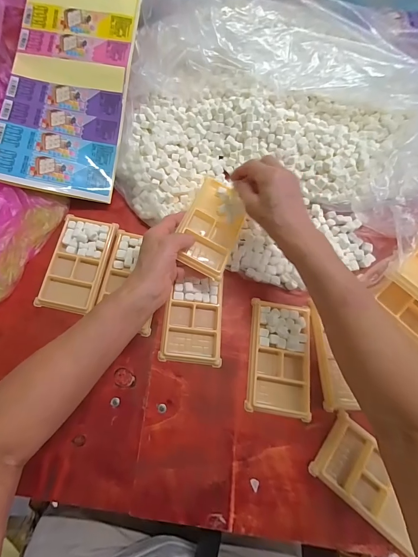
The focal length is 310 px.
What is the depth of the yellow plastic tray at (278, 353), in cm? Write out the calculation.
Endpoints: (285, 305), (278, 415)
Physical span ≈ 14.4 cm
Span in the image = √((285 − 278)² + (415 − 305)²) = 110 px
Depth = focal length × physical span / span in the image = 310 × 14.4 / 110 = 40.6 cm
